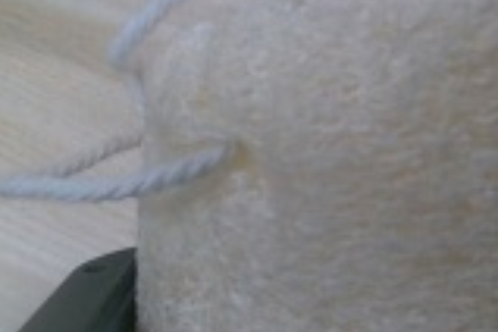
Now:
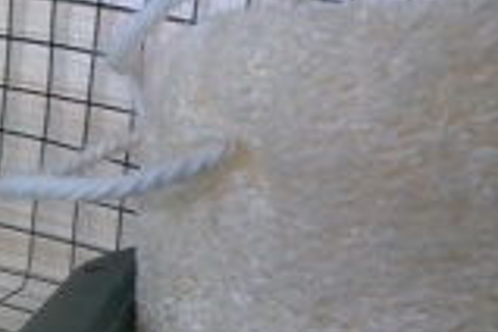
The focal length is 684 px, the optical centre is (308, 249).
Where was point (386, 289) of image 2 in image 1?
moved
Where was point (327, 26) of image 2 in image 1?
moved
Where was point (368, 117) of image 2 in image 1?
moved
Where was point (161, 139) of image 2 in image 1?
moved
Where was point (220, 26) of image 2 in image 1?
moved
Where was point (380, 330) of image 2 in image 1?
moved
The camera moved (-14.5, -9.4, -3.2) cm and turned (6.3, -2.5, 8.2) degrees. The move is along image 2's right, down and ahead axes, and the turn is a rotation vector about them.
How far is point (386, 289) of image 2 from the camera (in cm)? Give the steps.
Same point in image 1: it moved, so can't triangulate
Depth by eye ≈ 6.8 cm
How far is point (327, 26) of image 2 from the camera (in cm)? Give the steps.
Same point in image 1: it moved, so can't triangulate
Depth by eye ≈ 6.6 cm
